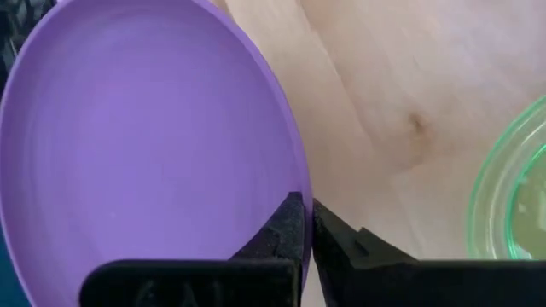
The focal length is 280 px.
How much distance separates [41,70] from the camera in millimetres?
152

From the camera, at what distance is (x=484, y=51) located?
0.421ft

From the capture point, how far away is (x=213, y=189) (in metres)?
0.139

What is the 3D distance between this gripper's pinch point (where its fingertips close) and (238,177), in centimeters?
3.7

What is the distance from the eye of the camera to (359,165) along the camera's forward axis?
0.162 metres

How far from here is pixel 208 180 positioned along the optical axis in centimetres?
14.0

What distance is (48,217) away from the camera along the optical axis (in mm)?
168

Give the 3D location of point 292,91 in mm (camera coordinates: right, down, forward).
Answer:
(11, -41, 179)

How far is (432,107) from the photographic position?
0.141 meters

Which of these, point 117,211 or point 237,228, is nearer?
point 237,228

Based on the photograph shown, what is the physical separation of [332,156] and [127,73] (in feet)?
0.406

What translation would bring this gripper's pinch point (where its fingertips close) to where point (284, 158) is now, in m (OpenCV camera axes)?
(-0.007, -0.017, 0.006)

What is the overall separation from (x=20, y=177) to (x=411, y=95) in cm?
23.0

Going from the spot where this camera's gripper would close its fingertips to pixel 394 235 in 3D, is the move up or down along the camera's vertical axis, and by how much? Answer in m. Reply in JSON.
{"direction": "down", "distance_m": 0.027}

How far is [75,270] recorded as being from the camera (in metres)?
0.165

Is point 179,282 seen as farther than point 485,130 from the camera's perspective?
No

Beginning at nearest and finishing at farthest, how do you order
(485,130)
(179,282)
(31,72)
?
(179,282), (485,130), (31,72)

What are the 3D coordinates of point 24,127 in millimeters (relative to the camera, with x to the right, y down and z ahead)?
(-148, -17, 162)

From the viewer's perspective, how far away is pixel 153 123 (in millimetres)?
146

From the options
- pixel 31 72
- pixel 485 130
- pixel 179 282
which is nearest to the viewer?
pixel 179 282

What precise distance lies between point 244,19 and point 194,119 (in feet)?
0.312

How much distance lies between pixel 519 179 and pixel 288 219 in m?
0.118

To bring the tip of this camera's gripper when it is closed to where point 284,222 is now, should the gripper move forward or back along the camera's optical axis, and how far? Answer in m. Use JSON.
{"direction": "back", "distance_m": 0.030}

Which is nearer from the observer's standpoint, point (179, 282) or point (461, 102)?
point (179, 282)

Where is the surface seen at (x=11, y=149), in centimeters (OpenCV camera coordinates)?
(-15.6, -0.4, 16.2)

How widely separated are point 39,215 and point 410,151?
221 mm

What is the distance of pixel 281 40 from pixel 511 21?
0.116 metres
